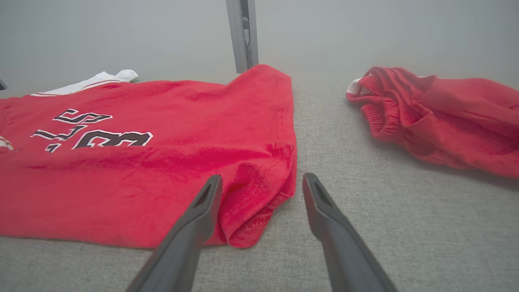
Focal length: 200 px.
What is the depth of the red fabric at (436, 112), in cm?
14.5
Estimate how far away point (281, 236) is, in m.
0.130
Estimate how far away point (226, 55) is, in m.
0.573
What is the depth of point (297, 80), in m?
0.292
